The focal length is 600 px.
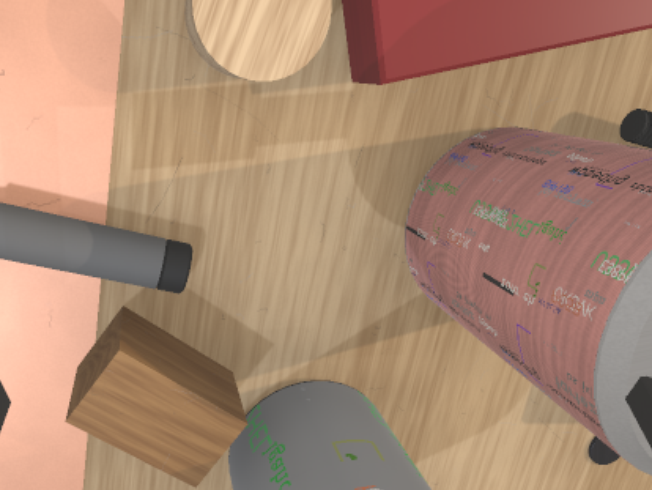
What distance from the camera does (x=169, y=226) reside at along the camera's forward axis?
0.668 ft

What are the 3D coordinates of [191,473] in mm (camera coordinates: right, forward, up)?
(-45, 192, -76)

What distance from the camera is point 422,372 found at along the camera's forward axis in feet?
0.822

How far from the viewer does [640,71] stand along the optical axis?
0.782ft

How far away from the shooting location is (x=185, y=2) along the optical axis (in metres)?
0.186

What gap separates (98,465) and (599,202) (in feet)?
0.634

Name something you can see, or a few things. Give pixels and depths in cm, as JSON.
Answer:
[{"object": "cylinder", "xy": [259, 5], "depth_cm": 16.2}, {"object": "marker", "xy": [57, 243], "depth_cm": 17.8}, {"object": "block", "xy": [156, 399], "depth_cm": 18.1}]

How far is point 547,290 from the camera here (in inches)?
5.84

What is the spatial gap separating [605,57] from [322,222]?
0.393 ft

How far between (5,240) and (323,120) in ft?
0.361

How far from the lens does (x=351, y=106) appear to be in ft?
0.690

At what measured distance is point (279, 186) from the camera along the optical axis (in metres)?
0.211

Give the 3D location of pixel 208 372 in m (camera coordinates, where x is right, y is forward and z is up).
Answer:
(-0.042, 0.208, -0.045)

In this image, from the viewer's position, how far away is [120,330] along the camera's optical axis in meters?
0.188

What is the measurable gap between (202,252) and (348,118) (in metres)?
0.069
